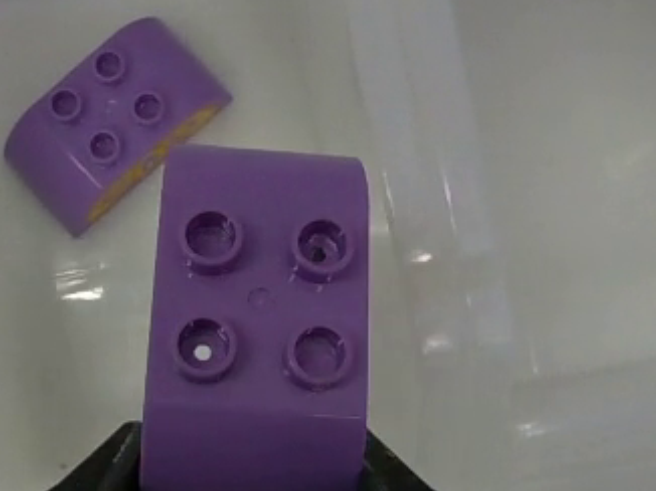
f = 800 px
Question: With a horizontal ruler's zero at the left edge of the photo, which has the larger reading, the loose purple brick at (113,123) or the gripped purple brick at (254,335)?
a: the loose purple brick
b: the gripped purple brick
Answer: b

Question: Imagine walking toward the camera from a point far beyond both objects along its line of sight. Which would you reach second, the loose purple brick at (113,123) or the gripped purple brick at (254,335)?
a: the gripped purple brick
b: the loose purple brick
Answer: a

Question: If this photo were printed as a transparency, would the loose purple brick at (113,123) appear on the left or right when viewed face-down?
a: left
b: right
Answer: b

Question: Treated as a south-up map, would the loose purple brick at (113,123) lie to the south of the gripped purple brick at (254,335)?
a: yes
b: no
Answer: a

